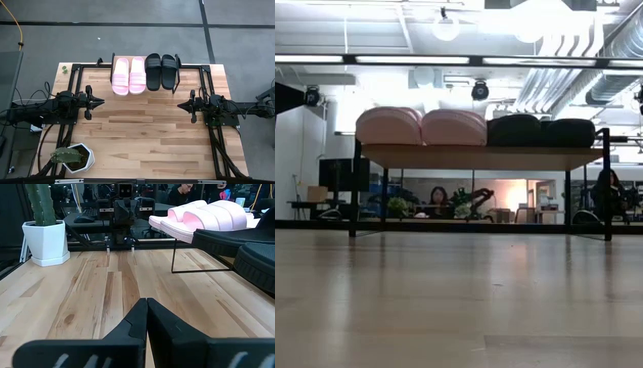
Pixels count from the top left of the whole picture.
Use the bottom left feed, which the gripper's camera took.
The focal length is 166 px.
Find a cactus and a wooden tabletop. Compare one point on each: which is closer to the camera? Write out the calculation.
Cactus: pixel (40, 202), depth ≈ 52.0 cm
Wooden tabletop: pixel (83, 286), depth ≈ 45.4 cm
Depths: 45.4 < 52.0
Answer: wooden tabletop
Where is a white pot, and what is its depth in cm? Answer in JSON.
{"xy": [45, 243], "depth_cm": 54.1}
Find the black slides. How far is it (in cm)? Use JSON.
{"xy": [259, 253], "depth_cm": 16.6}
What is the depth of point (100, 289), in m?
0.439
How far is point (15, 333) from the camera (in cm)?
29.8
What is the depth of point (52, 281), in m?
0.479
